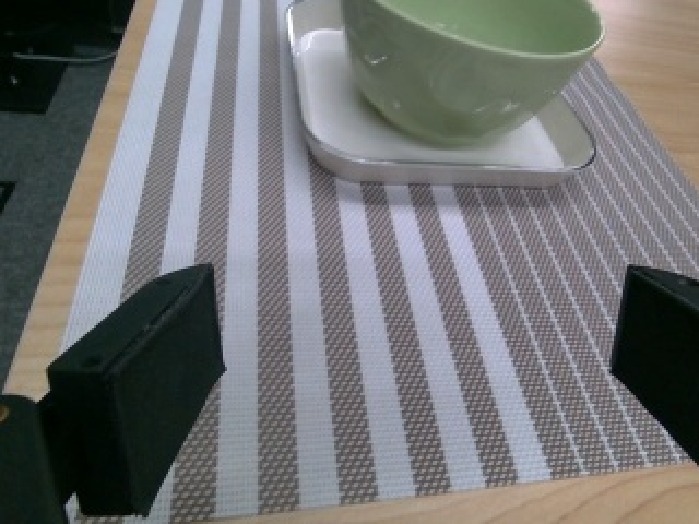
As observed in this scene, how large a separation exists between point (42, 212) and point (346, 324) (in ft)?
3.35

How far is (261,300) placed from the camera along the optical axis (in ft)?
0.56

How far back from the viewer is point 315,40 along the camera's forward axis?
0.28 m

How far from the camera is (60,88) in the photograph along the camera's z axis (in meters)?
1.21

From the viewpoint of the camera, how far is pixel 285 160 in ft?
0.71

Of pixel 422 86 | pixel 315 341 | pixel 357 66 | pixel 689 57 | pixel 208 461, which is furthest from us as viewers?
pixel 689 57

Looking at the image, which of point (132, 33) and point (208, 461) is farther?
point (132, 33)

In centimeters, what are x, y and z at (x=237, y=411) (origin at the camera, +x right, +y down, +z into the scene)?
(-3.4, 4.6, 14.6)

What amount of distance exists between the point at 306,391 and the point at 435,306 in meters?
0.06

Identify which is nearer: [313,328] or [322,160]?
[313,328]

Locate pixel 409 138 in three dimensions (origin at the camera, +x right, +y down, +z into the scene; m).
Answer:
(0.031, -0.063, 0.241)

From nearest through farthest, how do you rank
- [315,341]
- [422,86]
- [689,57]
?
[315,341] → [422,86] → [689,57]

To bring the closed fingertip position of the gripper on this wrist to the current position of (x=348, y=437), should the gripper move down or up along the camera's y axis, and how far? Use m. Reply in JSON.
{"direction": "down", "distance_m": 0.047}

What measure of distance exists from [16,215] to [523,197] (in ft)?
3.42

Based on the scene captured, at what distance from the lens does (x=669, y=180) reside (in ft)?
0.84

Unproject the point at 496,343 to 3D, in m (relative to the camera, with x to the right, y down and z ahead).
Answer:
(0.055, 0.031, 0.174)

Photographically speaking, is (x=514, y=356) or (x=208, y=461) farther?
(x=514, y=356)

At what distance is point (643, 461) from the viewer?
15.4cm

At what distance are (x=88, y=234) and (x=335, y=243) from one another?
9.1cm

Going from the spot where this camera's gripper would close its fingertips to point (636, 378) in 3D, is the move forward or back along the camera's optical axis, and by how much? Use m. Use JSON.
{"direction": "back", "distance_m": 0.028}

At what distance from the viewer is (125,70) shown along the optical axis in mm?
241

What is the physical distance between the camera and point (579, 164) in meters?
0.23

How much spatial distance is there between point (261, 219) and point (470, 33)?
16.8 cm

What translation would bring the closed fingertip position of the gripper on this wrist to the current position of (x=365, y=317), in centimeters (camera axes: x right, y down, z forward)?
(-1.0, 1.3, 6.0)

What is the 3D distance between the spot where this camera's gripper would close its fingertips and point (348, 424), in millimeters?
58

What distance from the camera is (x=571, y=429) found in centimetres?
15.8

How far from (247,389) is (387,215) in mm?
96
